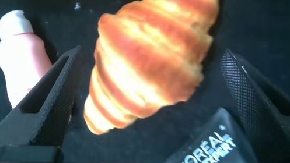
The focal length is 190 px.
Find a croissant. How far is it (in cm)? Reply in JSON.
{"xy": [151, 50], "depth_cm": 11.2}
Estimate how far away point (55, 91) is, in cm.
8.8
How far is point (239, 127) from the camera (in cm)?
14.9
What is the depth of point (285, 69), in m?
0.134
